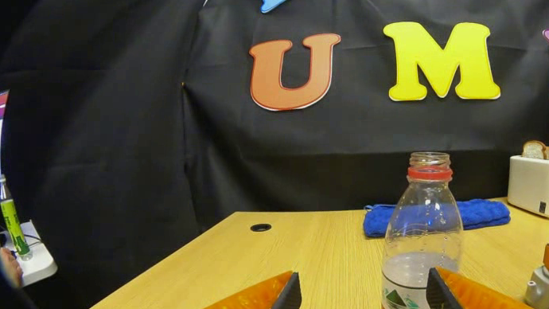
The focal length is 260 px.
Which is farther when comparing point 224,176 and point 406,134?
point 224,176

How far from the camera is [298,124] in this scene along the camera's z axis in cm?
68.8

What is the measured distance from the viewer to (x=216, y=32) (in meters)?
0.80

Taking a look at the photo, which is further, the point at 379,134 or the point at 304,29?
the point at 304,29

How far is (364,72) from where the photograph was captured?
62.8 cm

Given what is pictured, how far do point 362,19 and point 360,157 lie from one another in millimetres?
482

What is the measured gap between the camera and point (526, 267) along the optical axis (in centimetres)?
18.5

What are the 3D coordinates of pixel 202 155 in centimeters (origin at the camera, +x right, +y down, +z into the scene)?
(-23.7, 0.2, 79.7)

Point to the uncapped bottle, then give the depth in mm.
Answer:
(418, 260), 127 mm

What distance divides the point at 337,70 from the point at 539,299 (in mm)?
711

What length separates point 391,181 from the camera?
0.61m

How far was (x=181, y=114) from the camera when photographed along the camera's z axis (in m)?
0.78

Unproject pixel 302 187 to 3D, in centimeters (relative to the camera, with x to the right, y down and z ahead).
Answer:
(7.7, 10.4, 69.4)

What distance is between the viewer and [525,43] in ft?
1.34

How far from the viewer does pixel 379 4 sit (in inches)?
24.14

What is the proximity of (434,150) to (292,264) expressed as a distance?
0.48 metres

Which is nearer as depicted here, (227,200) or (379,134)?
(379,134)

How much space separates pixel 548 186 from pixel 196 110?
3.292 ft
